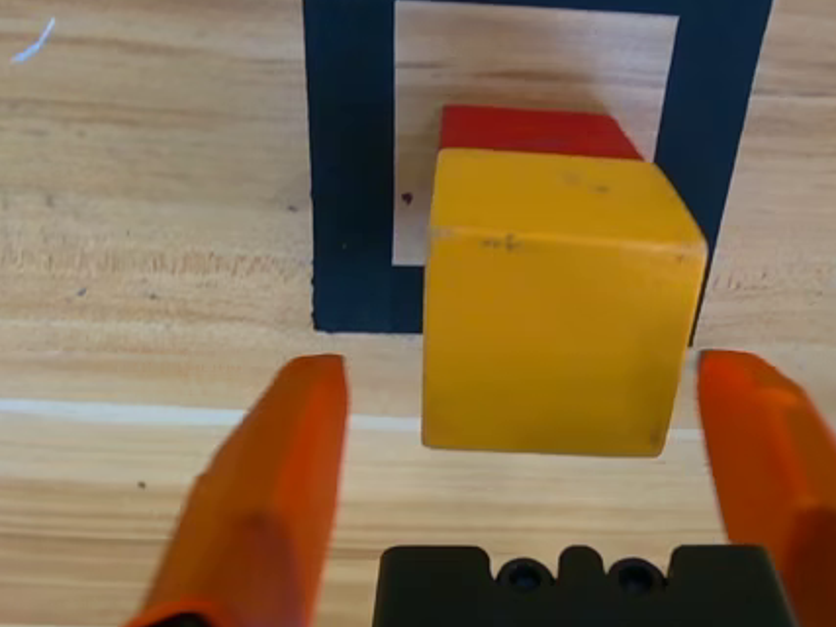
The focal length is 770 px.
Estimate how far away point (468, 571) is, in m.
0.080
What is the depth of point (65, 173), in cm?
18.2
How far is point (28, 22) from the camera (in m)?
0.165
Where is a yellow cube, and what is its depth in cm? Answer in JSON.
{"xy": [564, 259], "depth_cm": 11.0}
